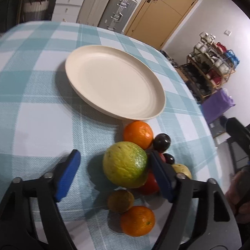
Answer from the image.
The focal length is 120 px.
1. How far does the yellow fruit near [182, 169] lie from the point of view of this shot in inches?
5.3
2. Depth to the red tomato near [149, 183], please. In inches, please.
5.0
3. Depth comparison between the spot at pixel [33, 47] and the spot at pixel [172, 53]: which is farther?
spot at pixel [172, 53]
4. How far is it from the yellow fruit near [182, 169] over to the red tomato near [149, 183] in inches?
1.9
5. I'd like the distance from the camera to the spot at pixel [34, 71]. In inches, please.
5.8
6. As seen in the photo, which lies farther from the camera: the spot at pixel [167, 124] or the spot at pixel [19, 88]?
spot at pixel [167, 124]
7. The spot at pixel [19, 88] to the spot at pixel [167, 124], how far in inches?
11.8
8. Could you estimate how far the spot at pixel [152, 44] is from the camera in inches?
84.7
